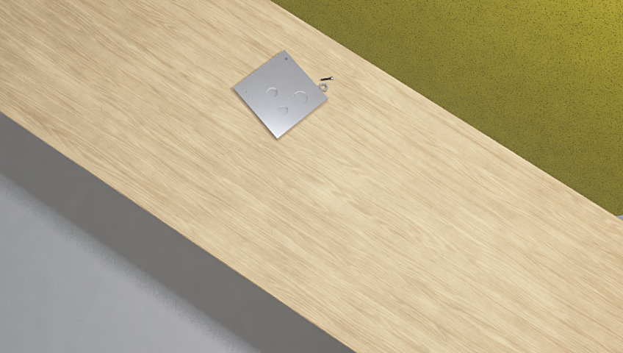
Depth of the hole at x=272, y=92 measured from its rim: 0.3 inches
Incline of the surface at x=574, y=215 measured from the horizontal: 0 degrees
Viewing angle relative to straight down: 14 degrees
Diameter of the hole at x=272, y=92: 0.9 inches
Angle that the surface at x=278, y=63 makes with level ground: 0 degrees
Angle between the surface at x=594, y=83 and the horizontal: 90 degrees
